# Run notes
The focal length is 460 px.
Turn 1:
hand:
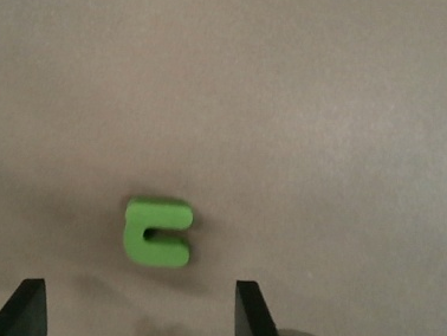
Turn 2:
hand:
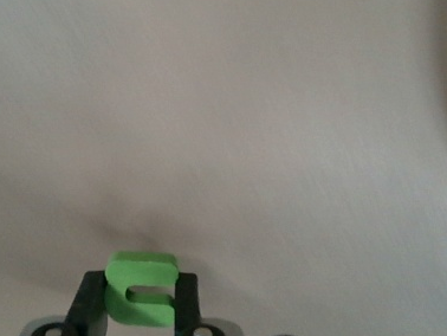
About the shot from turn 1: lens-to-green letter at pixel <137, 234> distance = 16.3 cm
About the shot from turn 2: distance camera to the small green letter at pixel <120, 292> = 14.9 cm
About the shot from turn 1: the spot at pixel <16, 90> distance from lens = 15.3 cm
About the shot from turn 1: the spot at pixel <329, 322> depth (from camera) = 18.9 cm
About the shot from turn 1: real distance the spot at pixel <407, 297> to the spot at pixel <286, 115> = 8.8 cm
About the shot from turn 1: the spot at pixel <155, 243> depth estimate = 16.5 cm
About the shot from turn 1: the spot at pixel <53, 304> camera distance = 17.2 cm
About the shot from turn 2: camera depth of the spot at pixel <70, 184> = 16.9 cm
